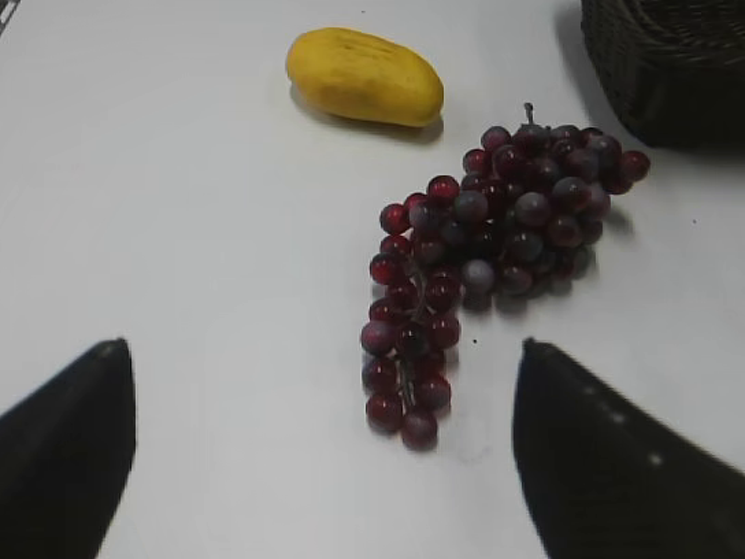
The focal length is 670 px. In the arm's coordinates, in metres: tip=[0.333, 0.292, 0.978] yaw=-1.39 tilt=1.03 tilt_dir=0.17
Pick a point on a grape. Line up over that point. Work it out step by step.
Grape: at (485, 245)
Where the gripper would land: below the picture
Offset right in the picture ≈ 0.098 m
Offset up in the picture ≈ 0.165 m
Picture right, in the arm's axes = (cos(yaw), sin(yaw)) = (cos(-1.39), sin(-1.39)) = (0.180, -0.984)
Picture up, in the arm's axes = (-sin(yaw), cos(yaw)) = (0.984, 0.180)
Move = offset right * picture right + offset up * picture up = 0.098 * (0.180, -0.984) + 0.165 * (0.984, 0.180) = (0.180, -0.067) m
Target = tip + move = (0.333, 0.292) + (0.180, -0.067) = (0.513, 0.225) m
Distance to move = sqrt(0.180^2 + (-0.067)^2) = 0.192 m
Lined up to begin with (within 0.02 m)? 0.192 >= 0.02, so no
